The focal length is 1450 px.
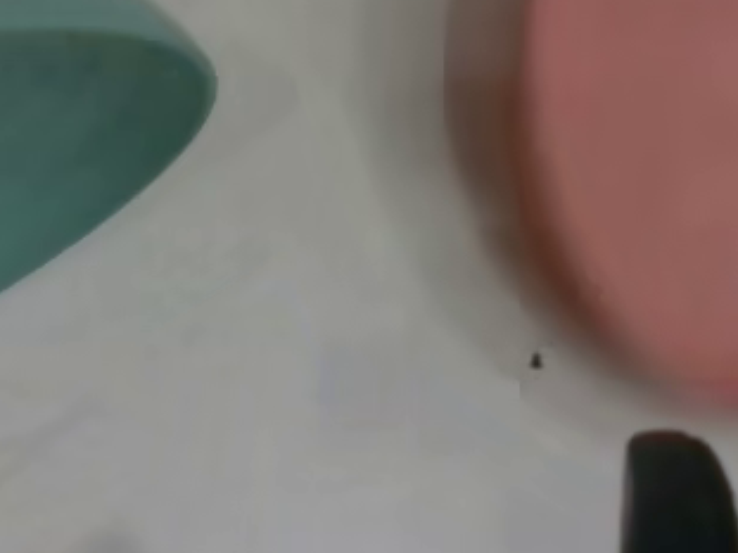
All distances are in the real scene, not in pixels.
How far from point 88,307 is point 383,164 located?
0.09 meters

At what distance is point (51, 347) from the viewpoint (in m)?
0.36

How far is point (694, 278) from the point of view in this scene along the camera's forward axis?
0.43 meters

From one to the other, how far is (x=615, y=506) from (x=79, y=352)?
161mm

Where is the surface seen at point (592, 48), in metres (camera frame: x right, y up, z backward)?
(0.066, 0.067, -0.422)

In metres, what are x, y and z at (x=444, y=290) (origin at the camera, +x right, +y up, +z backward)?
(0.022, -0.004, -0.413)

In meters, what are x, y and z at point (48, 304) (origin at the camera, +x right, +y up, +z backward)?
(-0.078, -0.007, -0.364)

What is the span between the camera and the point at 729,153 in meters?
0.44

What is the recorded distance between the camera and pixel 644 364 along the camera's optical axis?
0.41m

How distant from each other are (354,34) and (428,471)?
0.414 ft

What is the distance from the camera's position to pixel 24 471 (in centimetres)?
35.4

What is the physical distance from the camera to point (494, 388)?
414mm

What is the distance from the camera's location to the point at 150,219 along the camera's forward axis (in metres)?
0.38

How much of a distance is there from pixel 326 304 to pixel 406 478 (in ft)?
0.17

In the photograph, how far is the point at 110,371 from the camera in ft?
1.21

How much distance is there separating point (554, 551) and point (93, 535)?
13.0cm

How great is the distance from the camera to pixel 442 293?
41.3 centimetres

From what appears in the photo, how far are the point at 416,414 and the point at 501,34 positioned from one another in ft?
0.40

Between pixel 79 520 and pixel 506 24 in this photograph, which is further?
pixel 506 24
